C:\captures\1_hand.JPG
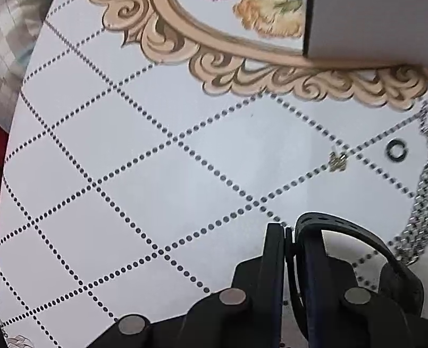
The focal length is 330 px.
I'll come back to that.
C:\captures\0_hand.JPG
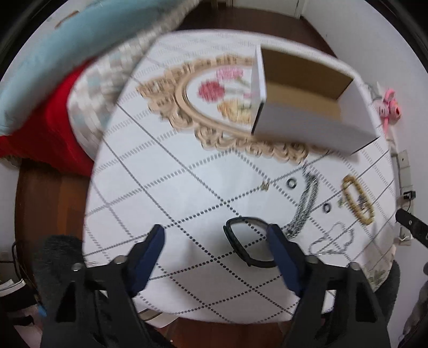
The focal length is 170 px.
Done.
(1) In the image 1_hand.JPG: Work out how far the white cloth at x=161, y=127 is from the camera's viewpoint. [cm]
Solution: Measured from the camera, the white cloth at x=161, y=127 is 20.0 centimeters away.
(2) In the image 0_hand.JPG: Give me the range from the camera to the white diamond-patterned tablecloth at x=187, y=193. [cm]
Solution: The image puts the white diamond-patterned tablecloth at x=187, y=193 at a depth of 19.2 centimeters.
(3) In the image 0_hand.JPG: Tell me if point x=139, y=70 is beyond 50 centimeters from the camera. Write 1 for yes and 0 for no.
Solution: 0
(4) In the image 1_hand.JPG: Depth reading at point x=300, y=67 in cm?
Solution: From where the picture was taken, point x=300, y=67 is about 18.8 centimeters away.
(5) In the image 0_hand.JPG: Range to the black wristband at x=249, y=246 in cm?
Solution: The scene depth at the black wristband at x=249, y=246 is 17.6 centimeters.
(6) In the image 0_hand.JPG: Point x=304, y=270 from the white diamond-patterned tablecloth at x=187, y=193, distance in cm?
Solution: Between point x=304, y=270 and the white diamond-patterned tablecloth at x=187, y=193, the distance is 15.1 centimeters.
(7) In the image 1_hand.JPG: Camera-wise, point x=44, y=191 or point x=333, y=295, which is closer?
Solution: Weighing point x=44, y=191 against point x=333, y=295 for camera distance, the nearer is point x=333, y=295.
